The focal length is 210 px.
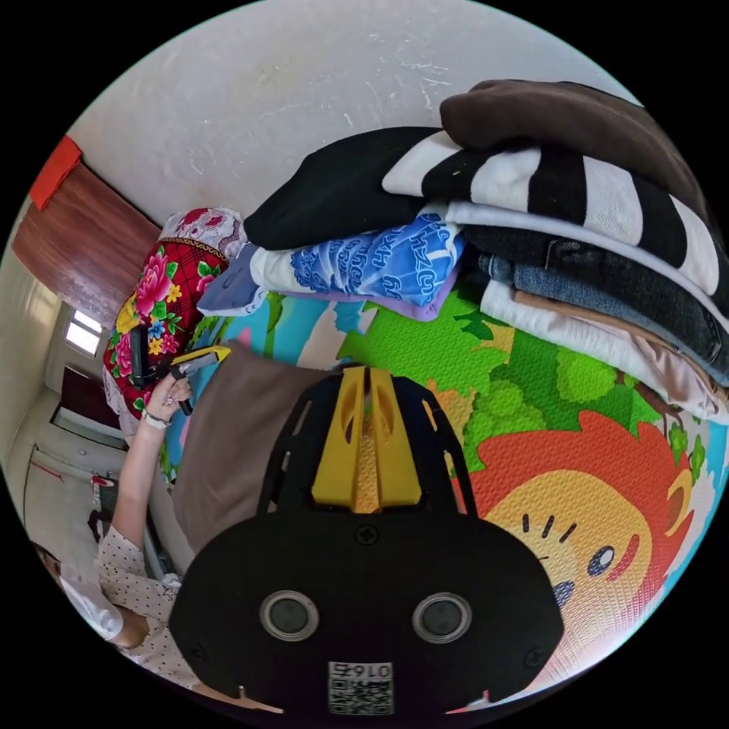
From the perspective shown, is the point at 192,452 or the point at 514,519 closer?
the point at 514,519

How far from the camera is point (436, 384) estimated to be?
23.0 centimetres

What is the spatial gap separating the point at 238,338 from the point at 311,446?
52.3 centimetres

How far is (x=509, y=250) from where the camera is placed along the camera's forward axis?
13.8cm

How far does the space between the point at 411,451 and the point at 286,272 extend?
327 millimetres

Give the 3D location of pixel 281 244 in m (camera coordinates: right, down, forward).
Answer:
(-0.136, -0.201, 0.289)

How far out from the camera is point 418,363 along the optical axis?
0.816ft

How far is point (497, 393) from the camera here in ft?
0.643

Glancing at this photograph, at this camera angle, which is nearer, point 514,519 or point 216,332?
point 514,519

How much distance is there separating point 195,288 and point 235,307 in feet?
1.244

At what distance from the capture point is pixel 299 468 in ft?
0.216

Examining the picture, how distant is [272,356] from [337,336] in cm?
14.7

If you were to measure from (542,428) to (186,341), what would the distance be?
1.027 m

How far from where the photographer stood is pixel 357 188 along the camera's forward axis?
0.166 m

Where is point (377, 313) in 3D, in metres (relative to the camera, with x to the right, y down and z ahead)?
(0.015, -0.086, 0.310)

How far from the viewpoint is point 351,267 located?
0.683ft

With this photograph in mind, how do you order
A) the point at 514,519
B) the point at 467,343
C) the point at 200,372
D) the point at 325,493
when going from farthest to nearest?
the point at 200,372, the point at 467,343, the point at 514,519, the point at 325,493

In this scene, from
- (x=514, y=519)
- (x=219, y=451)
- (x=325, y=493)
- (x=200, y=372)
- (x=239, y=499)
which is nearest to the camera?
(x=325, y=493)

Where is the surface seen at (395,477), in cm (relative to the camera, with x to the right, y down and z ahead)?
(0.9, 3.5, 6.5)

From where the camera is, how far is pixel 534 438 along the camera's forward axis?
0.532ft

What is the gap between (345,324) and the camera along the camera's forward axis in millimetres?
328

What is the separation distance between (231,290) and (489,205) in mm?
668
